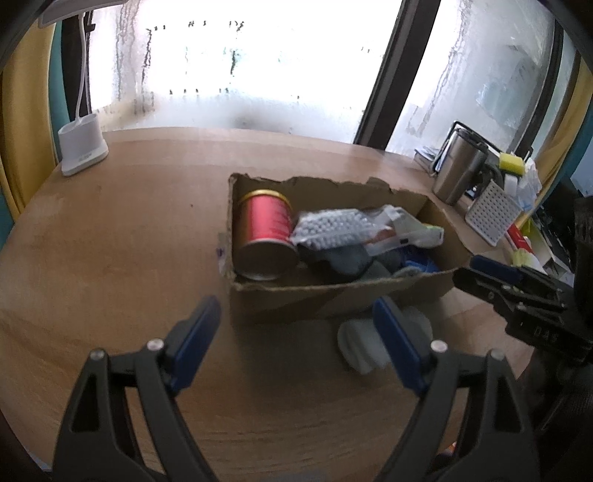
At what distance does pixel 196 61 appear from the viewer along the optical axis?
1.132ft

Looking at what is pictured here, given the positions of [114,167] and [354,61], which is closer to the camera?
[114,167]

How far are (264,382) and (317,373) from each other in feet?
0.144

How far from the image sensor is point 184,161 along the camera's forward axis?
318 mm

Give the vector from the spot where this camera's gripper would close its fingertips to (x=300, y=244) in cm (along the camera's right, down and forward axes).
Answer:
(0.3, -3.2, 5.4)

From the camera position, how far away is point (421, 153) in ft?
1.720

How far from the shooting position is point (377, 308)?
109 millimetres

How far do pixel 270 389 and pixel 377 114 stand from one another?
59.3 centimetres

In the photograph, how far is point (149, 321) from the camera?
15.6 centimetres

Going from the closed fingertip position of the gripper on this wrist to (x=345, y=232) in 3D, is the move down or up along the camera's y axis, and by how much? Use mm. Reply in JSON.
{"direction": "up", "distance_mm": 42}

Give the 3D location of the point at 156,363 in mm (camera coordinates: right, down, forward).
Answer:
(-49, 43, 60)

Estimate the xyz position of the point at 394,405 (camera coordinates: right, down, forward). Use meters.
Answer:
(0.087, 0.148, 0.151)

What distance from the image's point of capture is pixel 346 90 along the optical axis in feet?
1.537

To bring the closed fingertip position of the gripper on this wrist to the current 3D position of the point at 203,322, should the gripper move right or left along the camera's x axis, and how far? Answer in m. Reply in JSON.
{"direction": "left", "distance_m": 0.042}

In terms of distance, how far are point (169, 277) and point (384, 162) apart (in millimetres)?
497

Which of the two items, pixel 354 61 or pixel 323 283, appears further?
pixel 354 61

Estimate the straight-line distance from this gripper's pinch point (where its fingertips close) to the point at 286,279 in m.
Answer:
0.085

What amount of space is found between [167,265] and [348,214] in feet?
0.586

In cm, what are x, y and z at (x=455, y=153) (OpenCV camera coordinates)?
(32.4, -17.8, 36.2)

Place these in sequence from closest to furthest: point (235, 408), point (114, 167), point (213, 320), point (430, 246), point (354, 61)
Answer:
point (213, 320), point (235, 408), point (430, 246), point (114, 167), point (354, 61)

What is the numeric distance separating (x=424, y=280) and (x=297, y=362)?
0.125m

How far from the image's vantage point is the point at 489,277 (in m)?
0.123

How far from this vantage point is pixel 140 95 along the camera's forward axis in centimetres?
36.0

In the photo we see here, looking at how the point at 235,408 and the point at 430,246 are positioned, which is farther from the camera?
the point at 430,246

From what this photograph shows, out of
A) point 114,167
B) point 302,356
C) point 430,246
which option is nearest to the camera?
point 302,356

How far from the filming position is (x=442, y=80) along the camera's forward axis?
41.3 centimetres

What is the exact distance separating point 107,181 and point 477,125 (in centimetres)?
101.1
